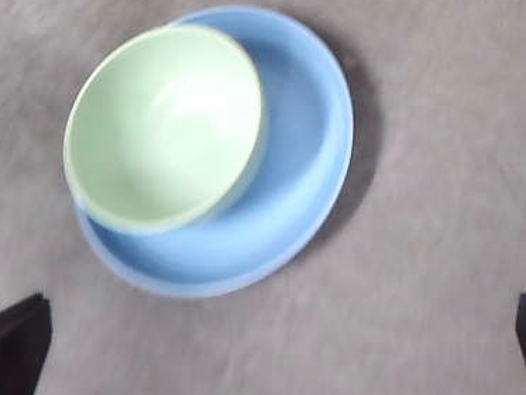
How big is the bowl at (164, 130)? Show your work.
Physical size: about 13.0 cm
Edge pixels: (163, 27), (163, 230)
Apparent size = 230 - 27 = 203 px
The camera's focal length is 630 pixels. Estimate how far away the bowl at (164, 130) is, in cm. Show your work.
Depth = focal length * physical size / apparent size = 630 * 13.0 / 203 = 40.3 cm
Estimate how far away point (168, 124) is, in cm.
43.6
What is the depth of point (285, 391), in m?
0.369
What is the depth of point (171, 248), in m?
0.415
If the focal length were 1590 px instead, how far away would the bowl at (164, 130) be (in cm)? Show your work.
Depth = focal length * physical size / apparent size = 1590 * 13.0 / 203 = 101.8 cm
